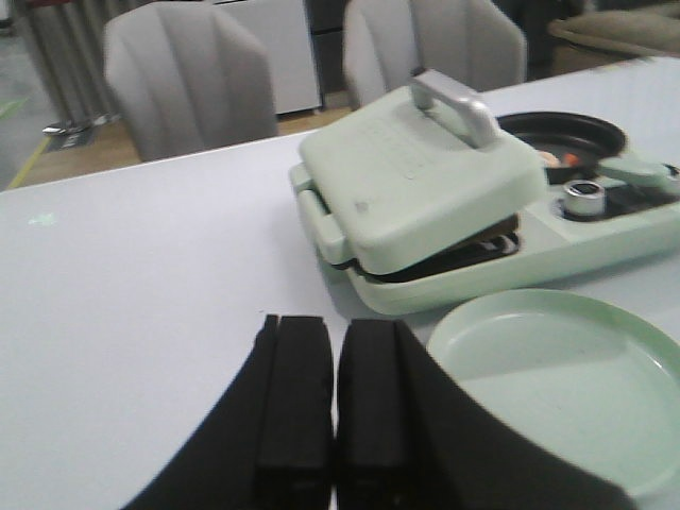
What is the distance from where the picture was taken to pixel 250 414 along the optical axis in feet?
0.257

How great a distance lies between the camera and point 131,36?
1527 mm

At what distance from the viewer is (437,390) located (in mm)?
84

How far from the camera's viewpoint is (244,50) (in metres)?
1.601

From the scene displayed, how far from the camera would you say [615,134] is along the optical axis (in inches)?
22.39

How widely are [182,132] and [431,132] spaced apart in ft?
4.371

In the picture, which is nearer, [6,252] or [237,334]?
[237,334]

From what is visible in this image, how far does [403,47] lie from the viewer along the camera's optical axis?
4.519ft

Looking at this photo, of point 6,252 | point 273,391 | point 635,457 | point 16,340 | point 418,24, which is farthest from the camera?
point 418,24

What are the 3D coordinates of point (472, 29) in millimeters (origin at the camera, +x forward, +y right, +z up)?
(1356, 339, 523)

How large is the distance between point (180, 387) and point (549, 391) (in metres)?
0.281

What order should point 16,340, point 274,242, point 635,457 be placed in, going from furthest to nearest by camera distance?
point 274,242
point 16,340
point 635,457

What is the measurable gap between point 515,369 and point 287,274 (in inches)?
9.72

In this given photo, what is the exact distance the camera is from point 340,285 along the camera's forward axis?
1.688ft

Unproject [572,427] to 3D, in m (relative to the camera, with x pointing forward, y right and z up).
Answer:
(0.342, 0.150, -0.128)

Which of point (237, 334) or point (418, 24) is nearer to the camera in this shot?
point (237, 334)

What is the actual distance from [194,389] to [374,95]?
1.050m

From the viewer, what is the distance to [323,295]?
50.2 centimetres

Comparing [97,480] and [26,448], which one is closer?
[97,480]

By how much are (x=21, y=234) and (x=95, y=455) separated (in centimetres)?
43.1

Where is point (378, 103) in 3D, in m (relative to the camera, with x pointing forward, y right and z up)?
(0.575, 0.042, 0.141)

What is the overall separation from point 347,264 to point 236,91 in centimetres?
136.3

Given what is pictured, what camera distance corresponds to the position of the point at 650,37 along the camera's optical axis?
1.494 m
